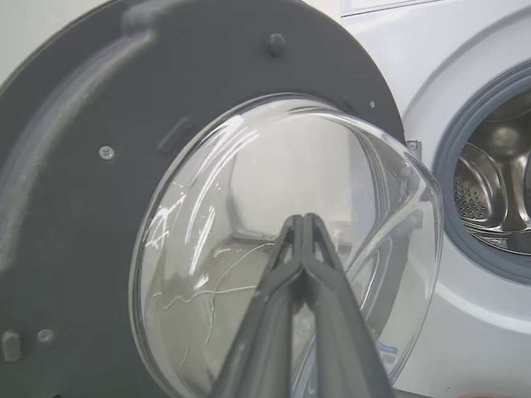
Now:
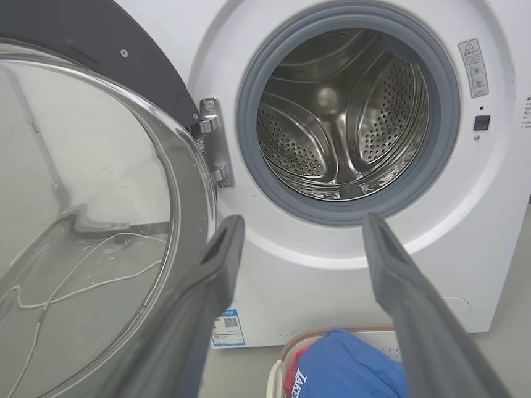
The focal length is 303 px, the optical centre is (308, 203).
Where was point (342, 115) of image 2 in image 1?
[521, 157]
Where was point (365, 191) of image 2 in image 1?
out of view
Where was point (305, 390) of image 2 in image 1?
out of view
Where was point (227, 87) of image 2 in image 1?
[433, 130]
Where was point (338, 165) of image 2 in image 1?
[508, 211]
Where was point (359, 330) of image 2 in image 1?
out of view
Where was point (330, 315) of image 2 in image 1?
[497, 380]
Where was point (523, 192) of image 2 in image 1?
out of view
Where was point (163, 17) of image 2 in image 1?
[388, 68]
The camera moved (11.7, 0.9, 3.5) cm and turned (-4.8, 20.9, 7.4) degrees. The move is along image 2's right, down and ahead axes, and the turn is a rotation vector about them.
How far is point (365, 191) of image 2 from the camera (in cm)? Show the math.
Same point in image 1: out of view, so can't triangulate
Estimated depth ~ 55.5 cm
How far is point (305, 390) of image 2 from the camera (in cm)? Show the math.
Same point in image 1: out of view, so can't triangulate
Estimated depth ~ 46.7 cm
